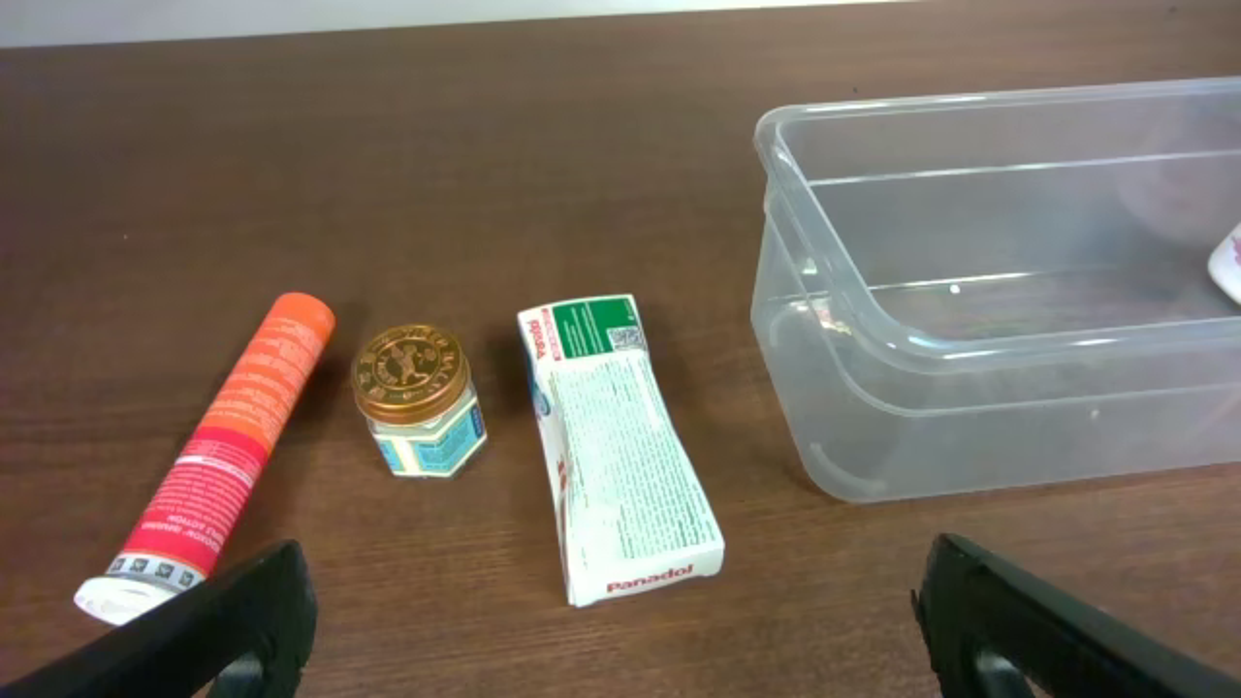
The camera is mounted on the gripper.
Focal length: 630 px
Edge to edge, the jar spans 38 mm.
